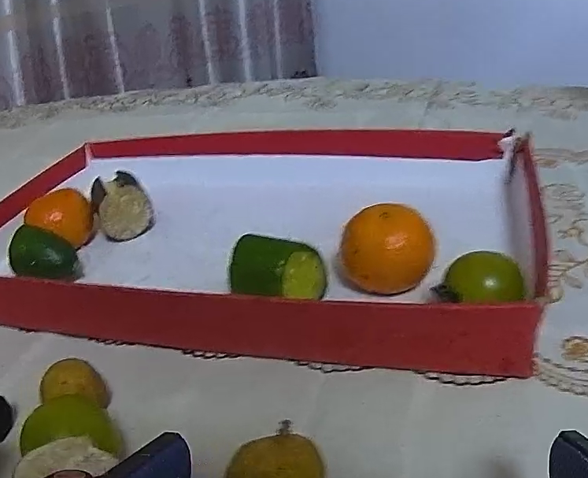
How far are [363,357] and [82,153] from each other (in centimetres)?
29.7

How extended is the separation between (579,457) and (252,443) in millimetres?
95

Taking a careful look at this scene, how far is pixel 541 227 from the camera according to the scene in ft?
0.802

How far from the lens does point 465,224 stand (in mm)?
315

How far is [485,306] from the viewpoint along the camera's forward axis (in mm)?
195

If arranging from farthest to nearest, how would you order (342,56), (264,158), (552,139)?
(342,56)
(552,139)
(264,158)

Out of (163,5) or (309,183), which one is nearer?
(309,183)

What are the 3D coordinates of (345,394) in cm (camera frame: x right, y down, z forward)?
(1.9, 5.8, 21.3)

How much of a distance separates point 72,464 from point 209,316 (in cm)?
8.9

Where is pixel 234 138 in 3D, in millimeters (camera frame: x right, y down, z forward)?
(-41, -69, 398)

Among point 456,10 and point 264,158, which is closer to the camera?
point 264,158

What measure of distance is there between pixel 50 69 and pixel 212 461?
101.6 cm

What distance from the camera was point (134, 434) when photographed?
0.205 metres

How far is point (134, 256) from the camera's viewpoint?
1.059 ft

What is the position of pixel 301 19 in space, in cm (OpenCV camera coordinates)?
(0.8, -53.1, 135.6)

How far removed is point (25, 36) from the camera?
933 mm

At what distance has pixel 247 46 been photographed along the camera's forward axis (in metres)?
1.314

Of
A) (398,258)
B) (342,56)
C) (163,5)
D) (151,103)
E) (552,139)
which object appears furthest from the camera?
(342,56)

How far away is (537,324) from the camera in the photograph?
0.634ft

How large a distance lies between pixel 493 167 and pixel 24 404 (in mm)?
295

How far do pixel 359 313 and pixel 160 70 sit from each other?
1013 millimetres

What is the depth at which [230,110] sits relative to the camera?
577 mm
